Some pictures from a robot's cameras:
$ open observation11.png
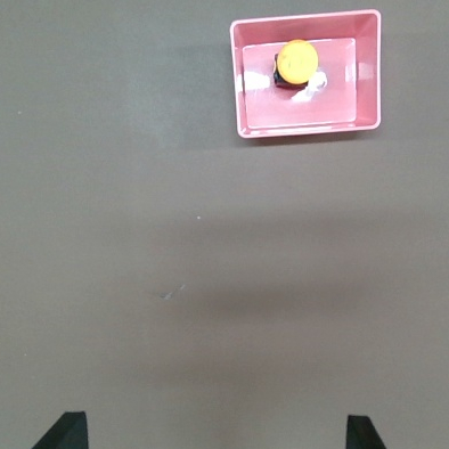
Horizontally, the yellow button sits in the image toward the right.
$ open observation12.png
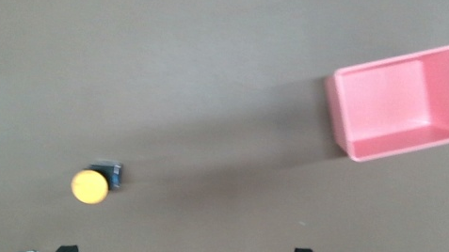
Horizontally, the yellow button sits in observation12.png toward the left.
